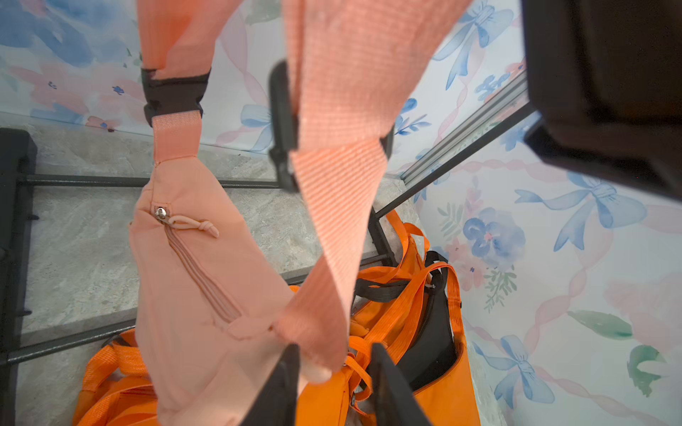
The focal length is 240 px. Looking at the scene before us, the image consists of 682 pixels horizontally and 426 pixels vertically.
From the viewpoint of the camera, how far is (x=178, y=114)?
187 millimetres

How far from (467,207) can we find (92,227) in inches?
31.46

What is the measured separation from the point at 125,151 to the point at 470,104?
29.23 inches

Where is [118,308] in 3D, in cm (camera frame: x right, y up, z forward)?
(-25.9, -10.2, 28.3)

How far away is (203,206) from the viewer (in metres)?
0.200

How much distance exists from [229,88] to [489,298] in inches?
30.16

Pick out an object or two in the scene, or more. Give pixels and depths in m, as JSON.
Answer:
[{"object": "peach fabric sling bag", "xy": [206, 294], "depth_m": 0.153}]

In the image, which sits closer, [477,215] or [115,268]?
[115,268]

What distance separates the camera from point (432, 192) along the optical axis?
0.782m

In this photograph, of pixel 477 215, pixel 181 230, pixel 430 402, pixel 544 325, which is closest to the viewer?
pixel 181 230

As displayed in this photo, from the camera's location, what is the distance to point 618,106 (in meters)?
0.047

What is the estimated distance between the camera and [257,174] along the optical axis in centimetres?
48.1

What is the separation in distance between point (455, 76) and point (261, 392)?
626mm

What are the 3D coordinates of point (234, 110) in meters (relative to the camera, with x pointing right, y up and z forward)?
(-0.181, 0.178, 0.426)

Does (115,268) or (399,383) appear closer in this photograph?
(399,383)

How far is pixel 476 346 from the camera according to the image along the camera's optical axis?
2.230 feet

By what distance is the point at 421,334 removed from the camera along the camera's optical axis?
46.7cm

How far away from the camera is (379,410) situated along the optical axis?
7.5 centimetres
